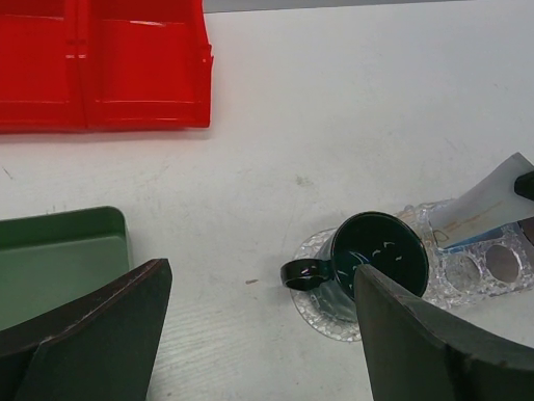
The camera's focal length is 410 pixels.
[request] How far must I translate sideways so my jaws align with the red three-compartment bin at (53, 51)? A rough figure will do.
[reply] 0.24 m to the left.
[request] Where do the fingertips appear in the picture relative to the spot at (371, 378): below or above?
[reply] Above.
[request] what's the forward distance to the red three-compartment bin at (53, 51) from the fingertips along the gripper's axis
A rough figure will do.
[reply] 0.35 m.
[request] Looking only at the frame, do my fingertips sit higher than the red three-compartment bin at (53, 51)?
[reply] No.
